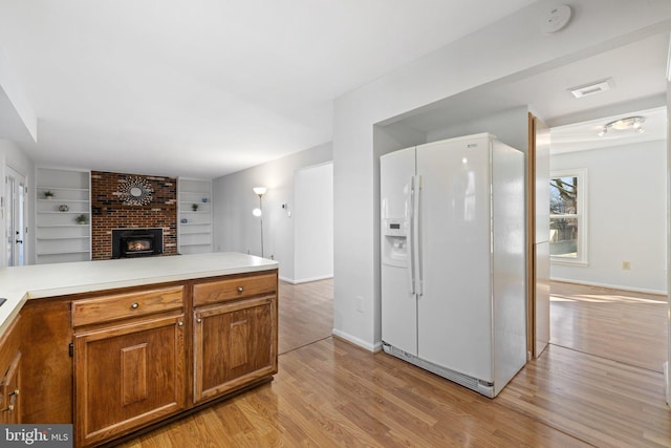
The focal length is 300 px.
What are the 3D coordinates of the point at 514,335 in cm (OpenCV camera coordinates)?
(137, 85, 229)

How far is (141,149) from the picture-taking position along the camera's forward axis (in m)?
5.05

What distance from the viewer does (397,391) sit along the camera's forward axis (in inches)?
81.9

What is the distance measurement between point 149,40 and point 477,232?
2.57 m

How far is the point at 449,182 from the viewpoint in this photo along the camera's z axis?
84.7 inches

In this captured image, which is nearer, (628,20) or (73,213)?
(628,20)

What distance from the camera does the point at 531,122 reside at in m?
2.56

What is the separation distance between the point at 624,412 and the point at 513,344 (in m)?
0.66

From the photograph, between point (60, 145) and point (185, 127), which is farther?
point (60, 145)

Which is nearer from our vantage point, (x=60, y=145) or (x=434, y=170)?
(x=434, y=170)

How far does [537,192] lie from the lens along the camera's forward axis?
259 centimetres

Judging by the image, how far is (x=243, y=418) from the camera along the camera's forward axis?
179 centimetres

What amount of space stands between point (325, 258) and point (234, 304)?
419 centimetres

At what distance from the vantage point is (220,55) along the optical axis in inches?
87.1

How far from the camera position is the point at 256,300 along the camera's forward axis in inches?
80.2

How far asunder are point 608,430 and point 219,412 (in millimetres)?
2264

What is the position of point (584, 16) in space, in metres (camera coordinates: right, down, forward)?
(1.27, -1.06, 1.53)

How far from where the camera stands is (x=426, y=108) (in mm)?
2338

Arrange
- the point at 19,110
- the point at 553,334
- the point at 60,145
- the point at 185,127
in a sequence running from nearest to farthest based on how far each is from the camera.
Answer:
the point at 19,110 < the point at 553,334 < the point at 185,127 < the point at 60,145

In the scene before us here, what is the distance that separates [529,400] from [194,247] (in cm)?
849

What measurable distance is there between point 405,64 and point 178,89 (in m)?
2.06

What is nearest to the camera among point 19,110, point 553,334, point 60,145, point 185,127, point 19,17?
point 19,17

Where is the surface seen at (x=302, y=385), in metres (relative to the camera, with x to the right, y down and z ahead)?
(-0.24, 1.17, 2.16)
